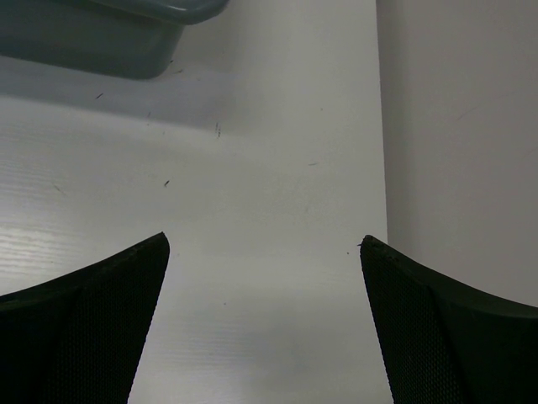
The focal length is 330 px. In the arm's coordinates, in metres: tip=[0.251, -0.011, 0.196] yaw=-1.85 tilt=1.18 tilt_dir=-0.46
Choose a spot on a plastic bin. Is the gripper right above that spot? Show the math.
Plastic bin: pixel (126, 38)
Spot straight below the gripper: (195, 268)
Offset right in the picture ≈ -0.079 m
Offset up in the picture ≈ 0.171 m
Picture right, in the arm's axes = (cos(yaw), sin(yaw)) = (cos(-1.85), sin(-1.85)) = (-0.276, -0.961)
Picture up, in the arm's axes = (-sin(yaw), cos(yaw)) = (0.961, -0.276)
Move = offset right × picture right + offset up × picture up = -0.079 × (-0.276, -0.961) + 0.171 × (0.961, -0.276) = (0.186, 0.029) m
New position = tip + move = (0.251, -0.011) + (0.186, 0.029) = (0.437, 0.018) m
Distance to move = √(0.186² + 0.029²) = 0.188 m
Lined up (within 0.02 m)? 0.188 ≥ 0.02, so no
